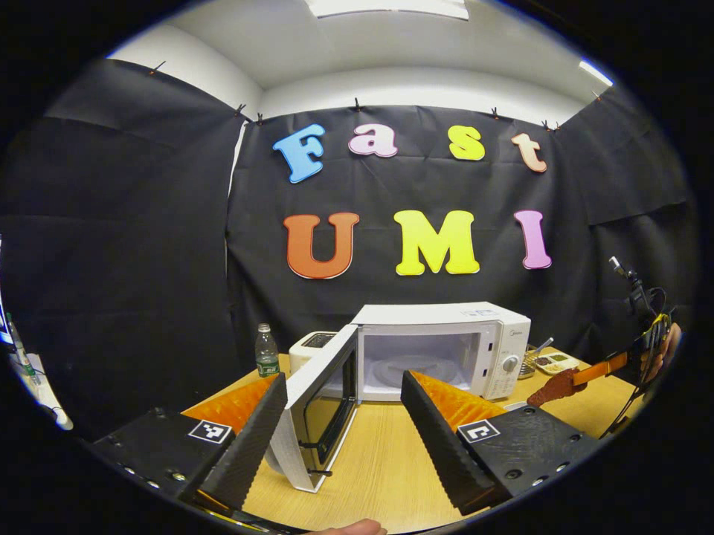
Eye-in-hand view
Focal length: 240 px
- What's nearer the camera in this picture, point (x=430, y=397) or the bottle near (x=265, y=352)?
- point (x=430, y=397)
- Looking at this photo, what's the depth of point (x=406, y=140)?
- 0.941 m
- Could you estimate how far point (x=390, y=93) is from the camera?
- 1.008 m
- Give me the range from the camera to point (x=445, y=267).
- 0.864 m
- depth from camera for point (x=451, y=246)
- 0.872 m
